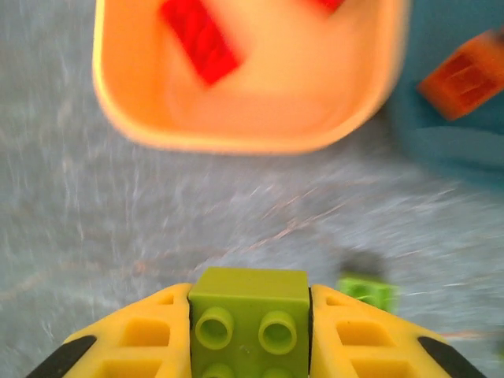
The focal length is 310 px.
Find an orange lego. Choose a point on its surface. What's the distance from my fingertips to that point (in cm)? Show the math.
Where the fingertips would meet: at (256, 302), depth ≈ 9.3 cm
Orange lego: at (465, 71), depth ≈ 17.6 cm
Forward = object depth - fingertip depth = 17.6 - 9.3 = 8.3 cm
Right of the fingertips ≈ 12.1 cm
Down from the fingertips ≈ -10.2 cm
Distance = √(forward² + right² + down²) = √(8.3² + 12.1² + (-10.2)²) = 17.9 cm
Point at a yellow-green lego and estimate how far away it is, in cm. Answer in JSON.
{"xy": [250, 322], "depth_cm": 7.6}
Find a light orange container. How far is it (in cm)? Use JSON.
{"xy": [236, 125], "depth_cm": 22.3}
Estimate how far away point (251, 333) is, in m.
0.076
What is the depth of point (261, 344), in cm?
7.3
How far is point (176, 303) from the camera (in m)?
0.078
